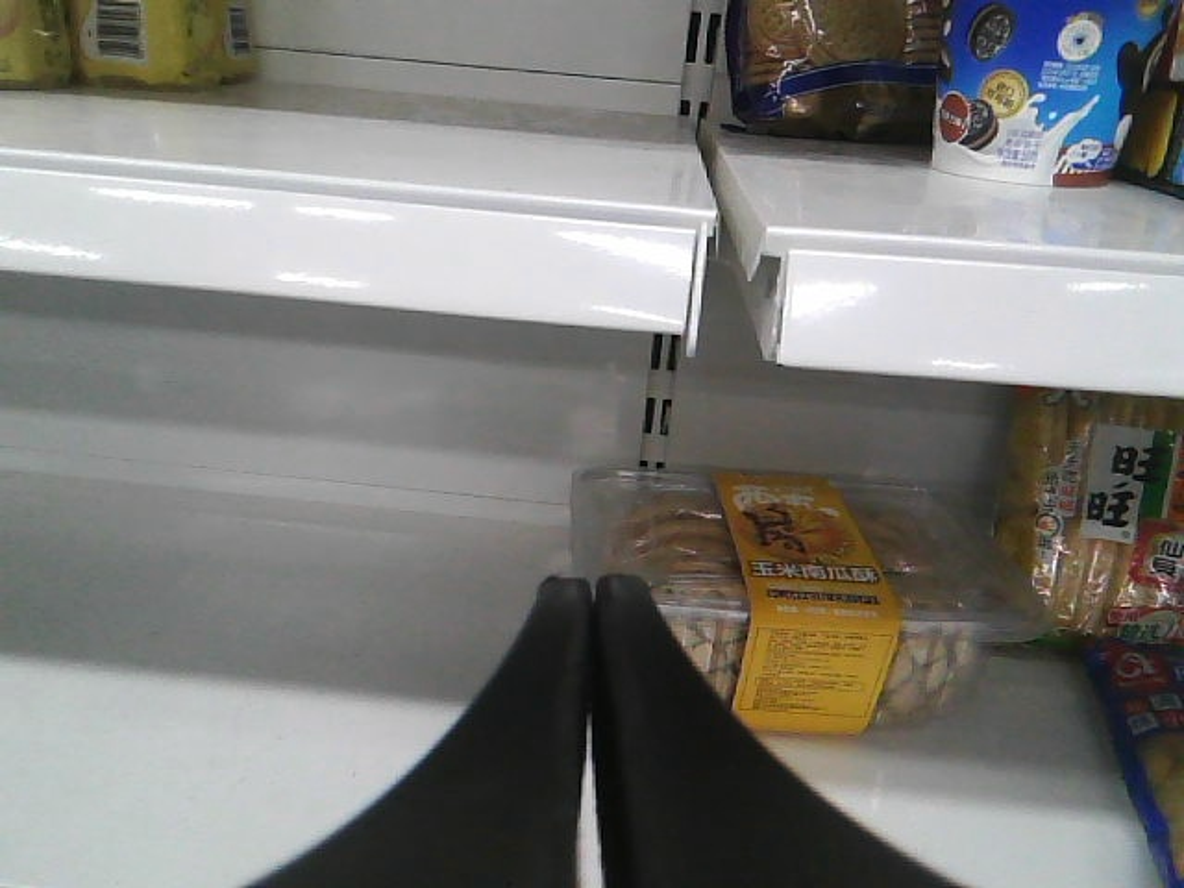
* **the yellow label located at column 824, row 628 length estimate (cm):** 15.4
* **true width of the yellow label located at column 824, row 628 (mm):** 75
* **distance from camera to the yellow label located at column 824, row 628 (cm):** 44.2
